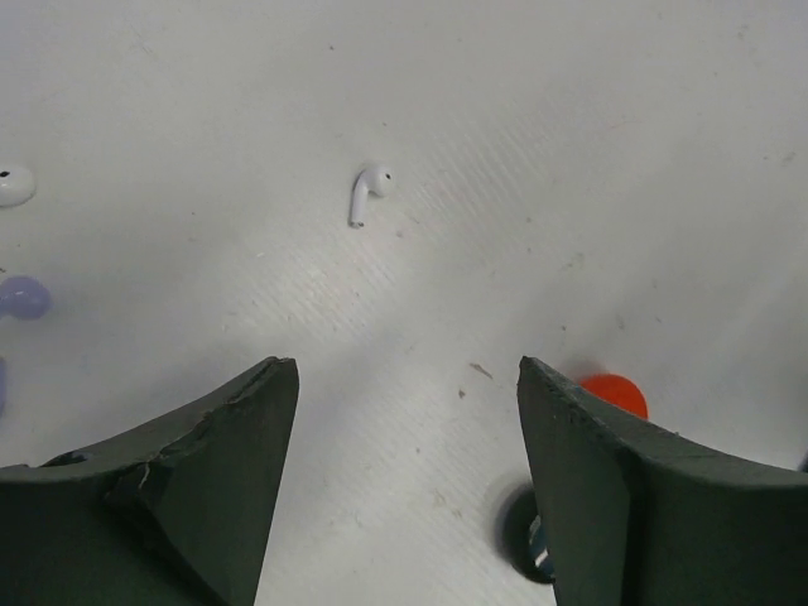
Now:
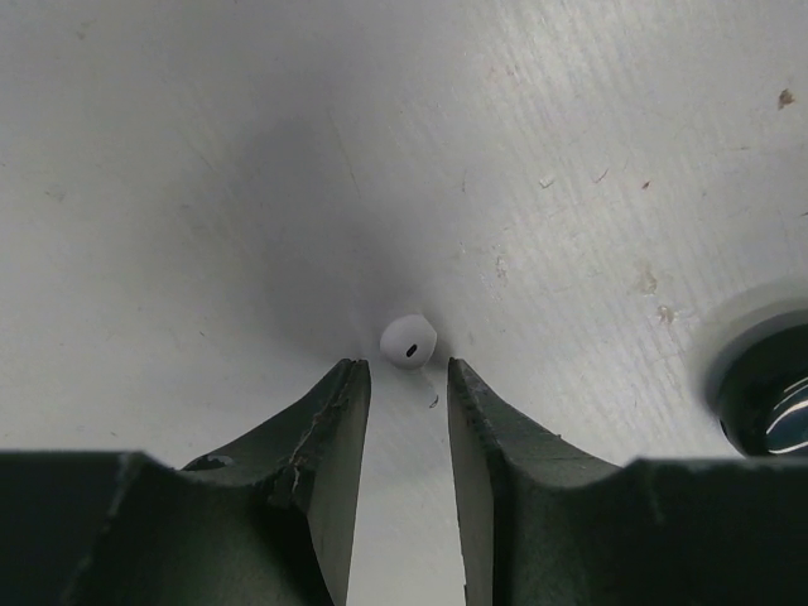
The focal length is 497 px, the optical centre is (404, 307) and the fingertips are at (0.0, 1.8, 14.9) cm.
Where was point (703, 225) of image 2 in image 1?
[454, 460]
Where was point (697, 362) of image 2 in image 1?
[486, 534]
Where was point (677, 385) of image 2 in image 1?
[482, 553]
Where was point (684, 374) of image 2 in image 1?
[483, 544]
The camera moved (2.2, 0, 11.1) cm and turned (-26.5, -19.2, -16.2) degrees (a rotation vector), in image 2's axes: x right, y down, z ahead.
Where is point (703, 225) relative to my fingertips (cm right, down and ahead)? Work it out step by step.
Match in image 1: (454, 460)
Lens distortion: small
Corrected for the turn = (454, 460) rotated by (26.5, 19.2, 16.2) degrees = (615, 262)
Shift in x = 615 - 703 = -88 px
Pixels from centre = 615 - 404 = 211 px
Depth = (focal length × move right - pixels from centre × move ahead) / shift = (497 × 2.2 - 211 × 11.1) / (-88) = (1093.4 - 2342.1) / (-88) = -1248.7 / (-88) = 14.2 cm
Right of the camera ≈ 8.7 cm
Down from the camera ≈ -2.4 cm
From the fingertips = (right, down, depth) - fingertips = (8.7, -2.4, 14.2) - (0.0, 1.8, 14.9) = (8.7, -4.2, -0.7) cm
If I closed now, would that point be between the fingertips? no
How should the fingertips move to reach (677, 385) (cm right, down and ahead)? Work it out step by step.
Match in image 1: (482, 553)
Lens distortion: small
Corrected for the turn = (482, 553) rotated by (26.5, 19.2, 16.2) degrees = (607, 351)
Shift in x = 607 - 677 = -70 px
Pixels from centre = 607 - 404 = 203 px
Depth = (focal length × move right - pixels from centre × move ahead) / shift = (497 × 2.2 - 203 × 11.1) / (-70) = (1093.4 - 2253.3) / (-70) = -1159.9 / (-70) = 16.6 cm
Right of the camera = (x - centre x) × depth / focal length = (677 - 404) × 16.6 / 497 = 9.1 cm
Down from the camera = (y - centre y) × depth / focal length = (385 - 307) × 16.6 / 497 = 2.6 cm
From the fingertips = (right, down, depth) - fingertips = (9.1, 2.6, 16.6) - (0.0, 1.8, 14.9) = (9.1, 0.8, 1.7) cm
If I closed now, would that point be between the fingertips? no
